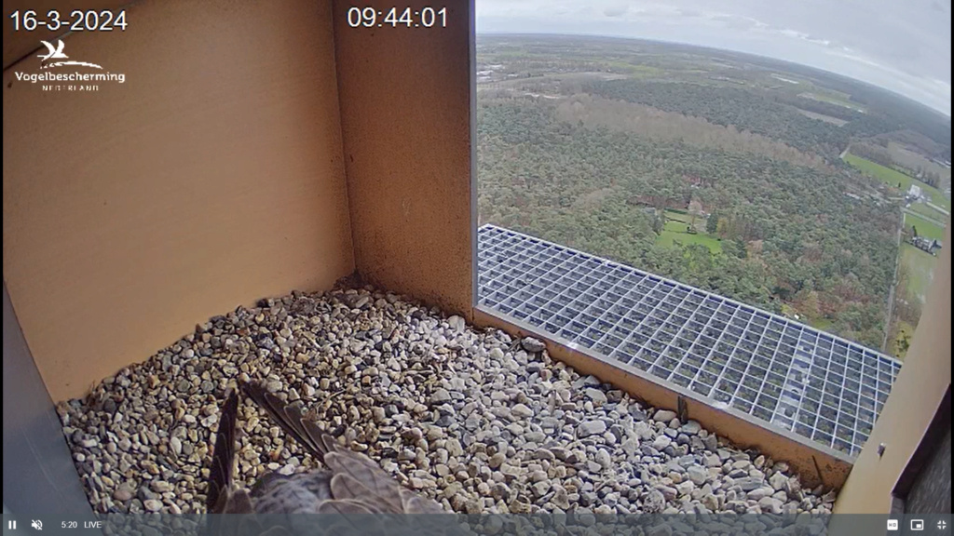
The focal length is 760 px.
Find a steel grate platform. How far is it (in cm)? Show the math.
Location: (688, 337)
Edge pixels: (477, 257), (880, 408)
Size in the image = sqrt((880 - 477)^2 + (408 - 257)^2) = 430 px
True size: about 80.0 cm
Depth = focal length * true size / size in the image = 760 * 80.0 / 430 = 141.4 cm
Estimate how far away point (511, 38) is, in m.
1.355
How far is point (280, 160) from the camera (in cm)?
152.5
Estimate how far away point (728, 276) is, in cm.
136.6
